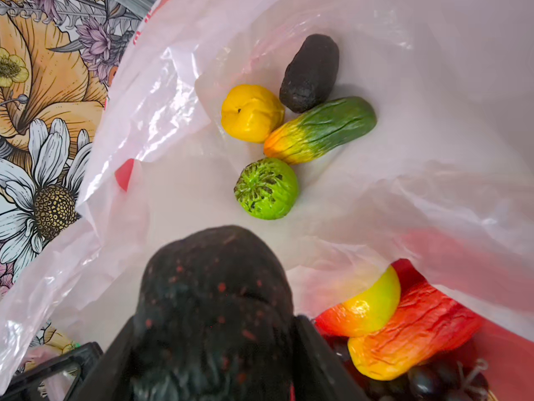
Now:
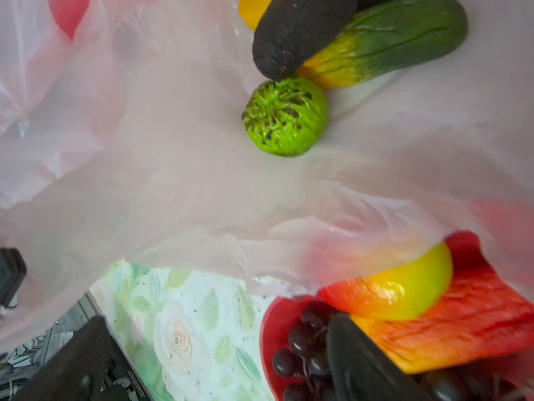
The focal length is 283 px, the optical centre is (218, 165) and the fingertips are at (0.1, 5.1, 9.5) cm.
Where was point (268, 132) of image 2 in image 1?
[252, 203]
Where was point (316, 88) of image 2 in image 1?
[286, 166]
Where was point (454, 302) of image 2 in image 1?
[411, 309]
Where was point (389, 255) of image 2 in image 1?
[355, 284]
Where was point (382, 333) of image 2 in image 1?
[371, 347]
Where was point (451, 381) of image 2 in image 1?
[426, 373]
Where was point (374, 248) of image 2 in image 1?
[345, 281]
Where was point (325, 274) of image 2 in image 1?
[315, 308]
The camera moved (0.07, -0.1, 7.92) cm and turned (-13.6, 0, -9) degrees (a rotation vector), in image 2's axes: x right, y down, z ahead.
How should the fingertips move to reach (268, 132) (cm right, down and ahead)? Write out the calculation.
In image 1: (252, 203)
Lens distortion: small, but non-square pixels can throw off triangulation
Depth by eye ≈ 23.4 cm
Right of the camera ≈ 4.1 cm
Down from the camera ≈ -2.5 cm
From the fingertips = (right, down, depth) - fingertips = (4.1, -2.5, 23.4) - (0.1, 5.1, 9.5) = (4.0, -7.6, 13.9) cm
Between the fingers? no
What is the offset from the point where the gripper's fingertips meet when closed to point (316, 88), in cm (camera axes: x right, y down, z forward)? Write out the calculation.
In image 1: (286, 166)
Lens distortion: small
Corrected for the turn = (286, 166) rotated by (13.6, 0, 9) degrees = (292, 109)
Disparity in x = 292 - 316 = -24 px
Pixels from centre = 292 - 218 = 74 px
Depth = (focal length · move right - pixels from centre · move ahead) / disparity = (283 · 0.07 - 74 · 7.92) / (-24) = (19.81 - 586.08) / (-24) = -566.27 / (-24) = 23.6 cm
Right of the camera ≈ 8.2 cm
Down from the camera ≈ -6.0 cm
From the fingertips = (right, down, depth) - fingertips = (8.2, -6.0, 23.6) - (0.1, 5.1, 9.5) = (8.1, -11.1, 14.1) cm
Between the fingers? no
